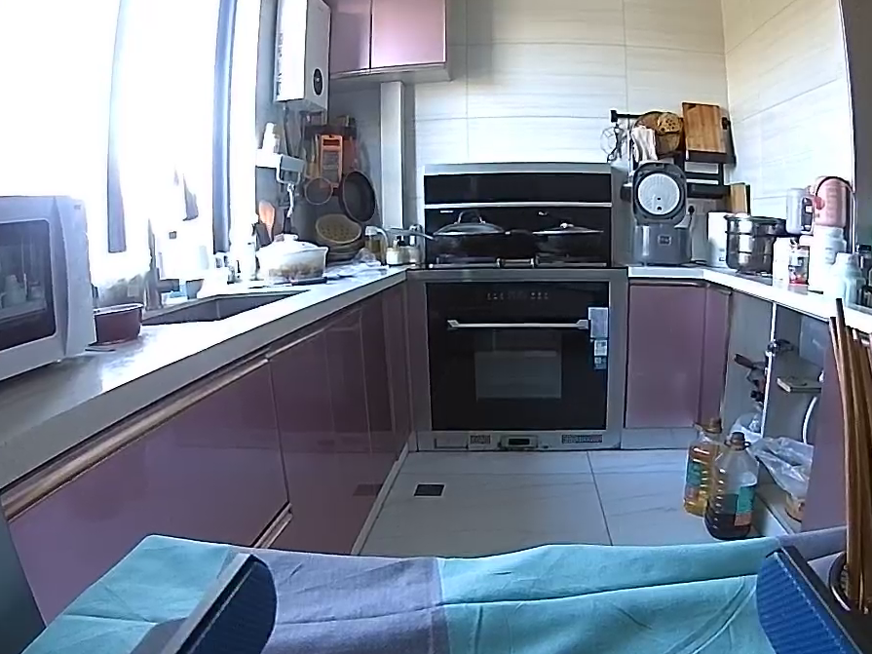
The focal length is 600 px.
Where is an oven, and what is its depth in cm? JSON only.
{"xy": [527, 357], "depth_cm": 246.5}
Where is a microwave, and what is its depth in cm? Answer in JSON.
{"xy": [23, 264], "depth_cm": 59.3}
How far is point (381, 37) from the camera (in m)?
2.355
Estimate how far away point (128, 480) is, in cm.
60.7
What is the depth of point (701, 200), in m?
2.713
